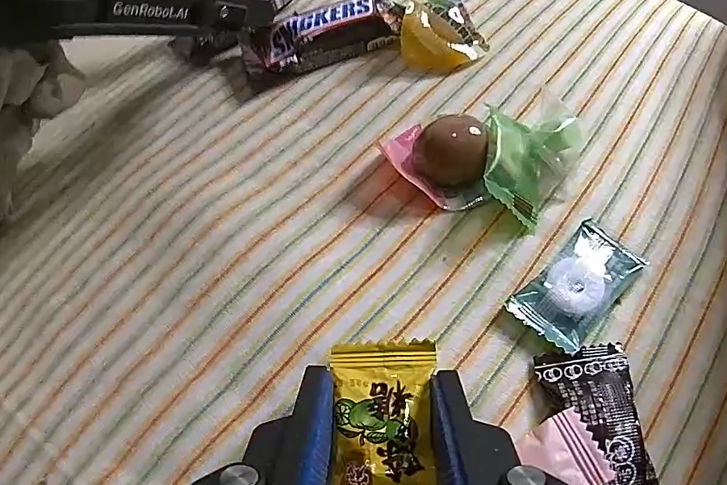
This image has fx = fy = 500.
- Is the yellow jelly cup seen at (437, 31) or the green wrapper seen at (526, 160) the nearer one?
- The green wrapper
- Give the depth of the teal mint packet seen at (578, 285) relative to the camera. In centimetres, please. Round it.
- 14 centimetres
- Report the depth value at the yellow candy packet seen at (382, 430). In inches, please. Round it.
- 4 inches
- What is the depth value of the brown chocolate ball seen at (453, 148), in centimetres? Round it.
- 16 centimetres
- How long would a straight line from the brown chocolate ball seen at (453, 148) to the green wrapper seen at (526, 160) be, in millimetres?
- 24 millimetres
